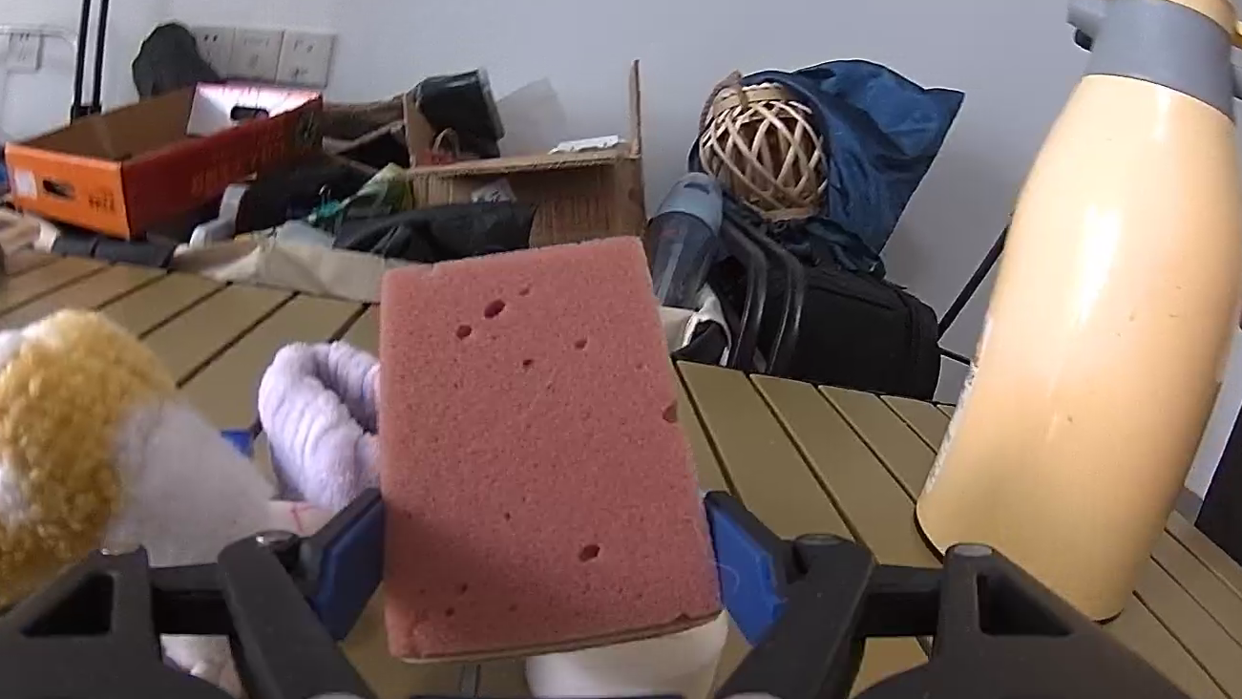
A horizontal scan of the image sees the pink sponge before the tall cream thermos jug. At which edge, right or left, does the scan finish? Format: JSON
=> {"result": "right"}
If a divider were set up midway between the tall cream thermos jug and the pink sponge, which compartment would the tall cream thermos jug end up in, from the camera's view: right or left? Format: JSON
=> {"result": "right"}
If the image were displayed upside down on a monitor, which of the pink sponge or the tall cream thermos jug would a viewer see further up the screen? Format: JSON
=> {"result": "the pink sponge"}
